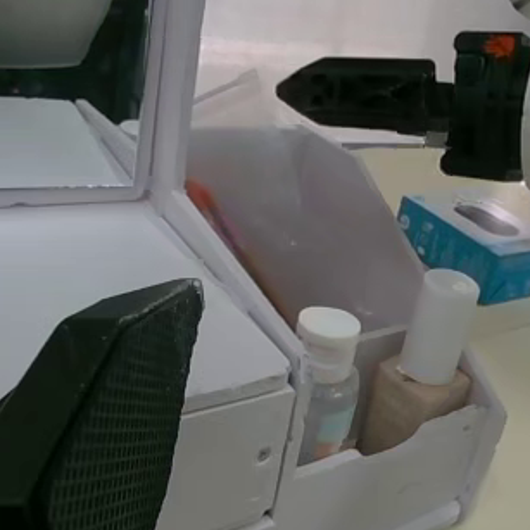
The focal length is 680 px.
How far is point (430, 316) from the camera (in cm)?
27.9
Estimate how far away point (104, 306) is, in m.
0.08
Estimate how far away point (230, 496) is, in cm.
20.9
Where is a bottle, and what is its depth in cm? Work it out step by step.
Pixel: (328, 334)
Edges: (328, 309), (328, 454)
Apparent size = 454 - 309 = 145 px
Physical size: about 5.5 cm
Distance from the camera = focal length * physical size / apparent size = 680 * 5.5 / 145 = 25.8 cm
